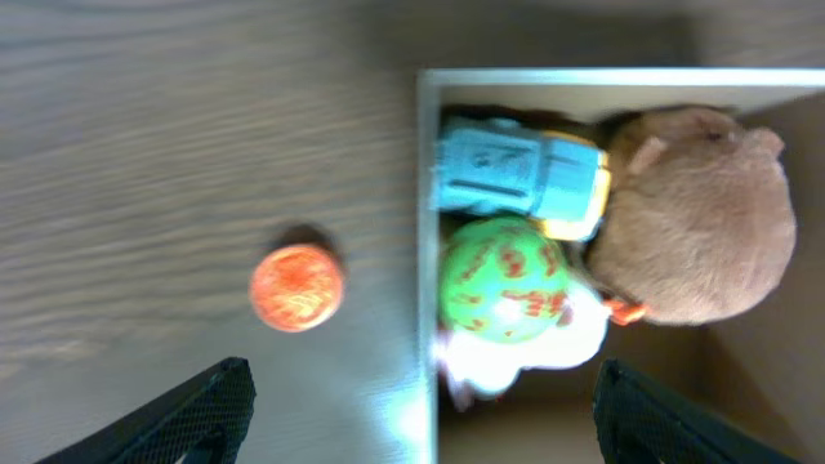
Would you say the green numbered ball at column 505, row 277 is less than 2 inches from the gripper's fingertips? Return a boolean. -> False
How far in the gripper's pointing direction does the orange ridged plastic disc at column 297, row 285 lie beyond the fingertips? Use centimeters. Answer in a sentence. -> Projected onto the approach axis, the distance from the fingertips to the orange ridged plastic disc at column 297, row 285 comes to 14.4 centimeters.
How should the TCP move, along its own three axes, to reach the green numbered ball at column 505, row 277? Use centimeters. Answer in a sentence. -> The fingertips will meet the green numbered ball at column 505, row 277 after a gripper-frame move of 4.1 centimeters to the right, 2.8 centimeters down and 8.9 centimeters forward.
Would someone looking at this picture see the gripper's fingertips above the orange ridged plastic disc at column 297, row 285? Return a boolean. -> False.
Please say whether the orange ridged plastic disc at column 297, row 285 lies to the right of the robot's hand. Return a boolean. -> False
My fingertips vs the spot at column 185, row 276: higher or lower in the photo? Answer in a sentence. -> In the photo, the fingertips appear lower than the spot at column 185, row 276.
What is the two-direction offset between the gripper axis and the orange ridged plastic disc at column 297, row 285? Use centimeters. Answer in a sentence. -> Aligning the claw with the orange ridged plastic disc at column 297, row 285 in the gripper's frame takes 7.2 centimeters to the left and 6.9 centimeters down.
